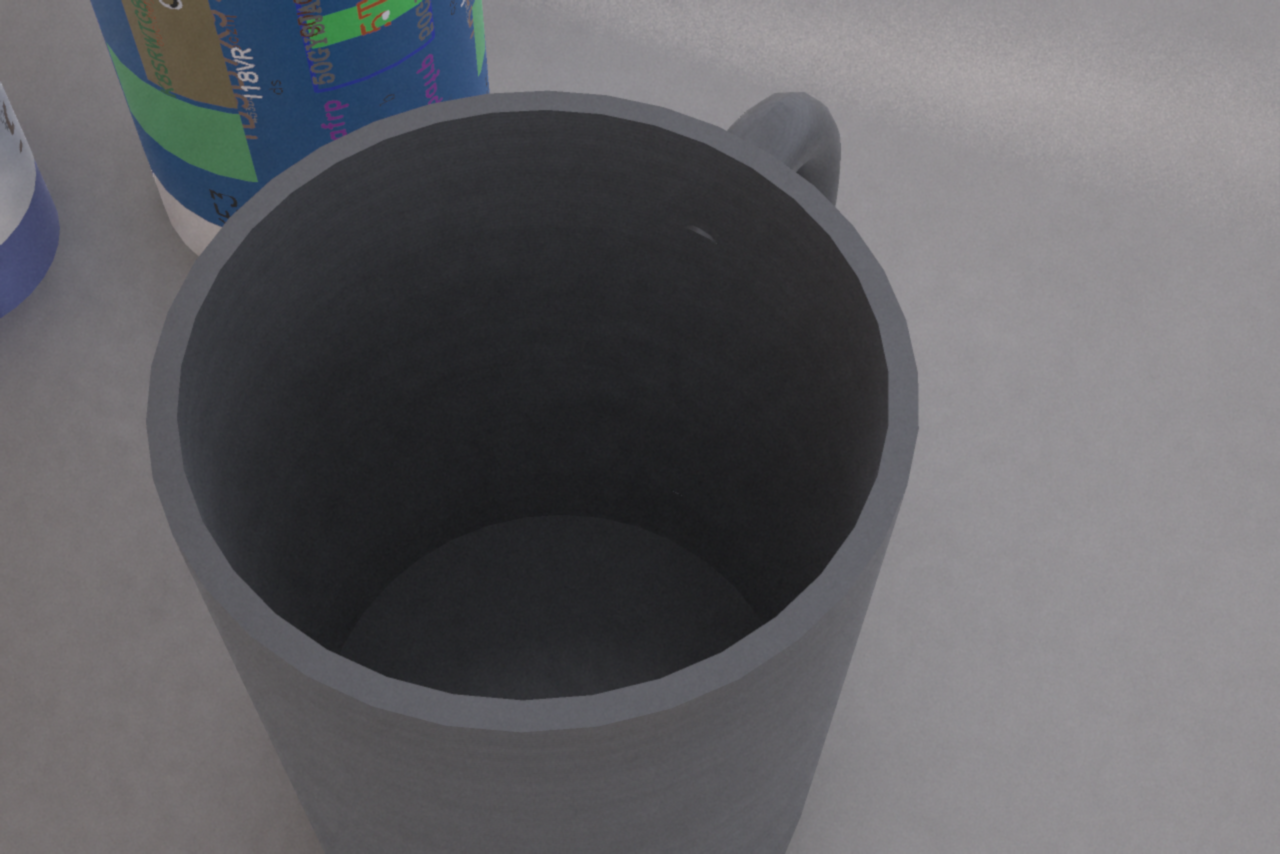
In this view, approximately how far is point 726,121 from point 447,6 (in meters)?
0.077

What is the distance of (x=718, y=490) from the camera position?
233 mm

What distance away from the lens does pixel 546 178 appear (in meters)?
0.188

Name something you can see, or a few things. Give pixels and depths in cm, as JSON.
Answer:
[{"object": "mug", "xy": [542, 470], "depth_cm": 24.5}]

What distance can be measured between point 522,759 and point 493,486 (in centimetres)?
10.5

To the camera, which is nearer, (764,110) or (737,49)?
(764,110)

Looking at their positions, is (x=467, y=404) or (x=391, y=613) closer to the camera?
(x=467, y=404)

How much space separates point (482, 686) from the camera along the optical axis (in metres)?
0.241

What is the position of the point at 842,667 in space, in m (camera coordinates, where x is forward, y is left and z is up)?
(0.174, -0.022, -0.026)

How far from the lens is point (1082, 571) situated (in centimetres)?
25.8

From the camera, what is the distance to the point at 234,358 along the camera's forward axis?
0.175m

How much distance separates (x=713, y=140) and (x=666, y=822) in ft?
0.246

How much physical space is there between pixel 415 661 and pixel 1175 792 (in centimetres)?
11.7

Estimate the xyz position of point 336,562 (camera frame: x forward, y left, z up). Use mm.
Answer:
(228, 44, -20)

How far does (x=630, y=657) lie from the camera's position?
0.244 m

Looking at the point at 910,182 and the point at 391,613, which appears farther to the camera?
the point at 910,182

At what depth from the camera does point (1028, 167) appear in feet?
1.003

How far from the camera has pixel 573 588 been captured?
0.250m
